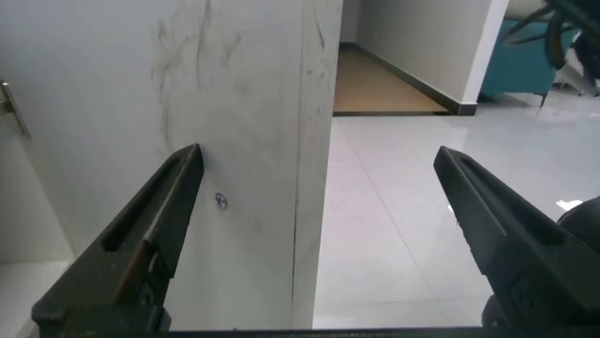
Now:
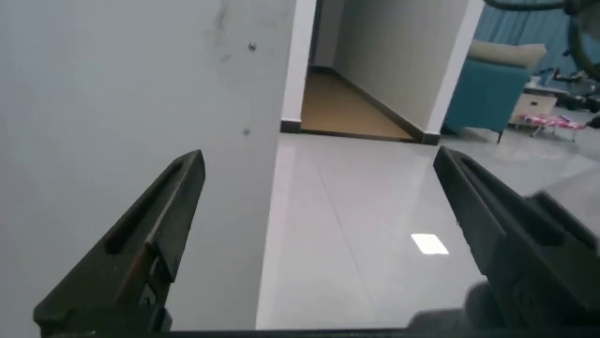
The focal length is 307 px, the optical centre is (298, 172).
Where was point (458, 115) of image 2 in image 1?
[496, 82]
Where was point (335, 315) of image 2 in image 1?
[389, 294]
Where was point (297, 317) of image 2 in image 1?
[354, 297]
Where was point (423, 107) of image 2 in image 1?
[457, 80]
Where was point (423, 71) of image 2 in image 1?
[455, 39]
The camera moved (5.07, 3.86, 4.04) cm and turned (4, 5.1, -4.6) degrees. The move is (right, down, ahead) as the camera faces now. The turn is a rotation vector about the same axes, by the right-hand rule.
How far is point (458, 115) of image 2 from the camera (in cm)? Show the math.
In image 1: (496, 82)
Lens distortion: small
Without the rotation = (496, 82) rotated by (-4, -5.1, 4.6) degrees = (462, 123)
Shift in y = 123 − 115 = 8 px, too small to triangulate
Estimated depth ≈ 201.2 cm
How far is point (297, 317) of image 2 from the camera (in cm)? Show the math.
In image 1: (354, 297)
Lens distortion: small
Without the rotation = (354, 297) rotated by (-4, -5.1, 4.6) degrees = (316, 324)
Shift in x = 316 − 297 = 19 px
Pixels from centre = 316 − 298 = 18 px
Depth = (focal length × move right − pixels from centre × move ahead) / shift = (307 × 5.07 − 18 × 4.04) / 19 = (1556.49 − 72.72) / 19 = 1483.77 / 19 = 78.1 cm
